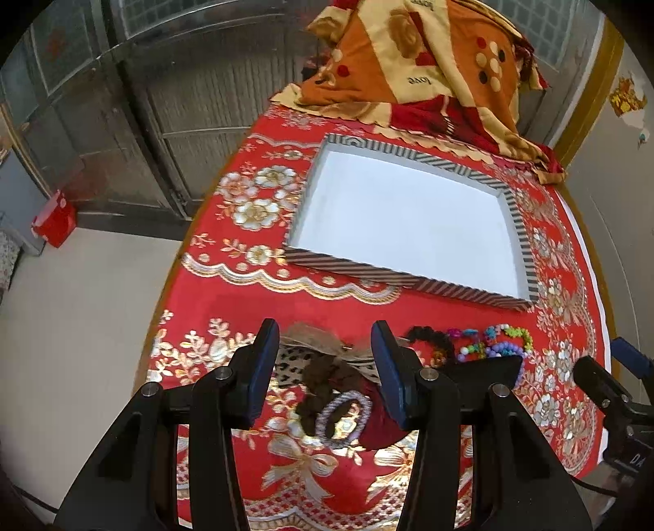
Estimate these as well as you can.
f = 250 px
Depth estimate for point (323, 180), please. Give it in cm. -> Around 35.5cm.
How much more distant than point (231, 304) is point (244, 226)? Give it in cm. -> By about 4.9cm.
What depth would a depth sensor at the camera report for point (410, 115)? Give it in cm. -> It's roughly 43.5cm from the lens.
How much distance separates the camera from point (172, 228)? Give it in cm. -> Around 129.5cm.
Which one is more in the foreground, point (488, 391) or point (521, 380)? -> That would be point (488, 391).
